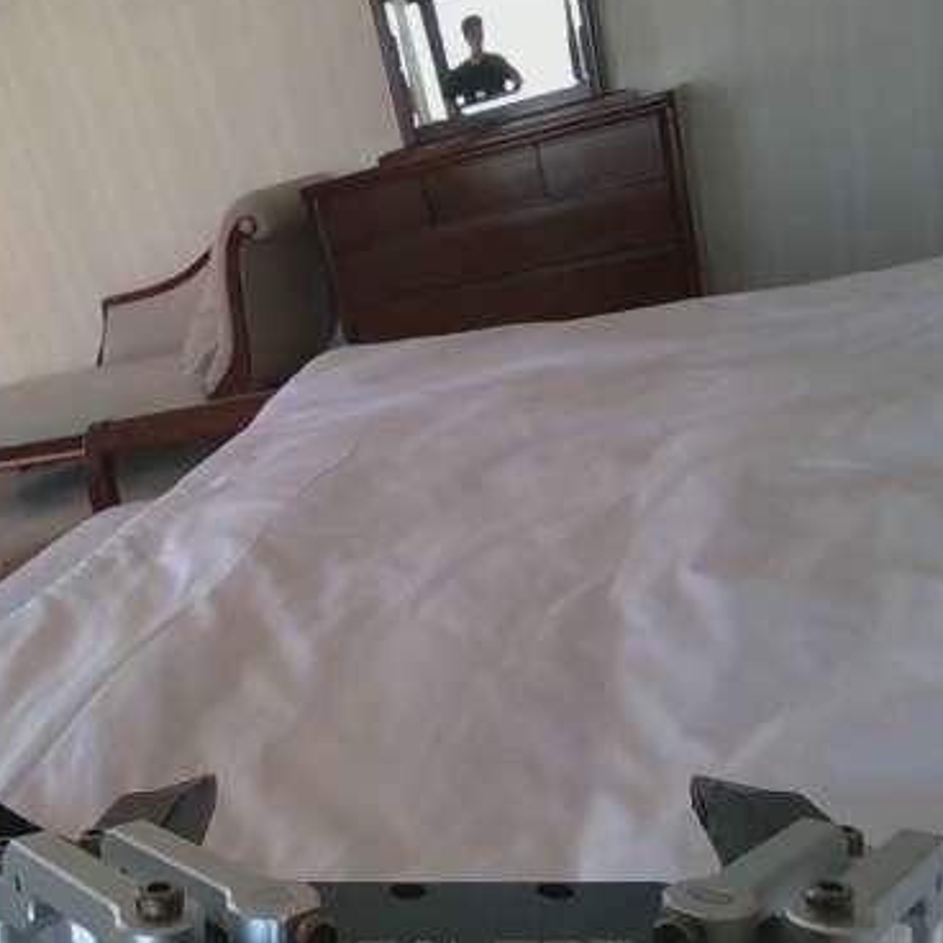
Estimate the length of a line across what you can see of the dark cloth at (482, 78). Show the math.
Real size ≈ 22.2 cm
Endpoints: (447, 89), (513, 70)
Apparent size = sqrt((513 - 447)^2 + (89 - 70)^2) = 69 px
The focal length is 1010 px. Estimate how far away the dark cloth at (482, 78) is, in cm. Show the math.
Depth = focal length * real size / apparent size = 1010 * 22.2 / 69 = 325.0 cm
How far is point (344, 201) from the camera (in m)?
3.112
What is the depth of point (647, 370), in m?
1.222
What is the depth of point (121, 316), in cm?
395.3
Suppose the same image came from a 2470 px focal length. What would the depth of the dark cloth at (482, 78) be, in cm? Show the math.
Depth = focal length * real size / apparent size = 2470 * 22.2 / 69 = 794.7 cm
